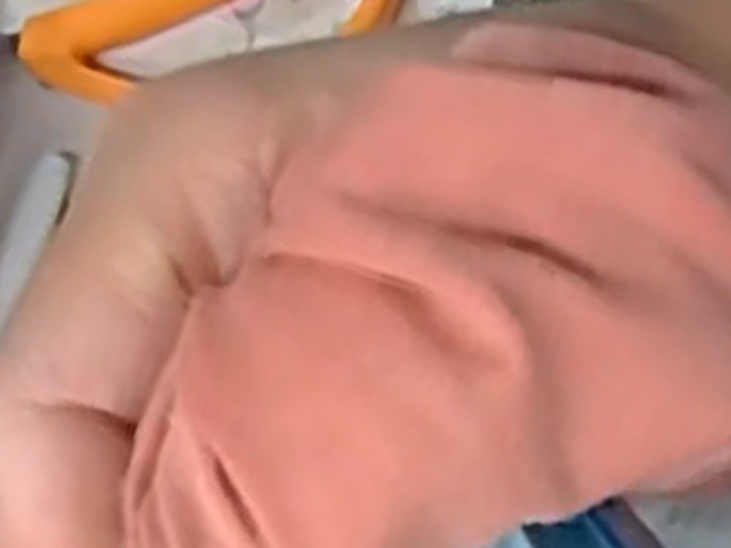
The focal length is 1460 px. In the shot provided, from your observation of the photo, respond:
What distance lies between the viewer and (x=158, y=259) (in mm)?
163

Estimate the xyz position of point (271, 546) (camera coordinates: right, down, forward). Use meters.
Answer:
(-0.009, 0.026, 0.142)

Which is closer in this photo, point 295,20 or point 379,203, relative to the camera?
point 379,203

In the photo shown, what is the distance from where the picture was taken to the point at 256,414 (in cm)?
14.5

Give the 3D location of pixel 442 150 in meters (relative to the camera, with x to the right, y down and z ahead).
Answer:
(0.008, -0.013, 0.152)

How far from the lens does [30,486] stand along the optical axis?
0.497 ft

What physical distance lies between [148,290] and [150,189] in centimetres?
1.3

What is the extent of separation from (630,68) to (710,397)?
40 millimetres

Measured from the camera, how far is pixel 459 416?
0.464ft

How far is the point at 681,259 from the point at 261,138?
5.0cm

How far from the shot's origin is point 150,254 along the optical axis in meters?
0.162

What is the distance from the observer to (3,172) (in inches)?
14.12

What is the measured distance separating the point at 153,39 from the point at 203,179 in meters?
0.212

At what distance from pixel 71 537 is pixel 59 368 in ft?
0.058

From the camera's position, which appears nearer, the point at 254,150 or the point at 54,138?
the point at 254,150

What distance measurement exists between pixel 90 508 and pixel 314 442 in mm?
25

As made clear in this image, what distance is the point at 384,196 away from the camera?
0.492 ft

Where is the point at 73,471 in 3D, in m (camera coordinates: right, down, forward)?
(-0.029, 0.020, 0.153)

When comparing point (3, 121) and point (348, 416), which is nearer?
point (348, 416)

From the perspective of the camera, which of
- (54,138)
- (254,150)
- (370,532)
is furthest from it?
(54,138)

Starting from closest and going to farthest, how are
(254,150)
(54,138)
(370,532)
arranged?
(370,532) → (254,150) → (54,138)

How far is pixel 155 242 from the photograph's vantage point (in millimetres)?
163

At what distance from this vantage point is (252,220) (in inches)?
6.56
